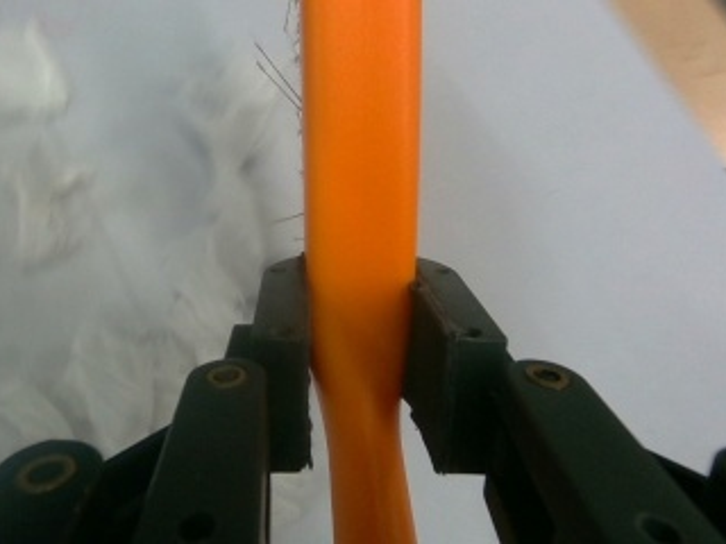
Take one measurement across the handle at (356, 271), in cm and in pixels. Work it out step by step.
Actual span ≈ 2.0 cm
Edges: (307, 271), (414, 271)
Span in the image = 414 - 307 = 107 px
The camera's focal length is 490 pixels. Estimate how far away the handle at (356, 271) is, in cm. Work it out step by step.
Depth = focal length · actual span / span in the image = 490 · 2.0 / 107 = 9.2 cm
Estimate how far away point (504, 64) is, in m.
0.26
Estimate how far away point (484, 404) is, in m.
0.08
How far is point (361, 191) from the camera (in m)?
0.09
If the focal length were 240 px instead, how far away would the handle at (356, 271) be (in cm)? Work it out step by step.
Depth = focal length · actual span / span in the image = 240 · 2.0 / 107 = 4.5 cm
